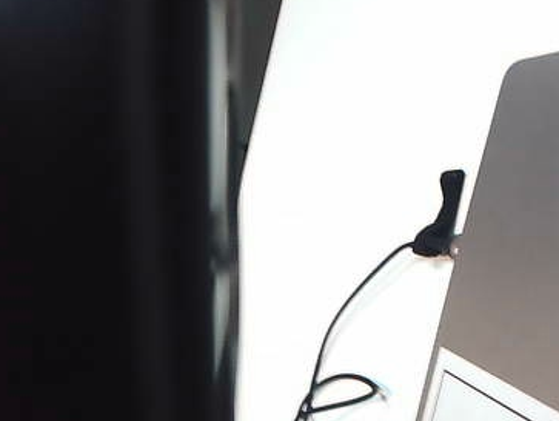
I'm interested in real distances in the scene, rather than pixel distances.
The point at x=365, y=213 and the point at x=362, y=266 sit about 3.8 cm from each other.
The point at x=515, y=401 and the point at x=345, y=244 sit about 24.6 cm from each other.
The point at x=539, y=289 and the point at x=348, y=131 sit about 29.4 cm from each other.
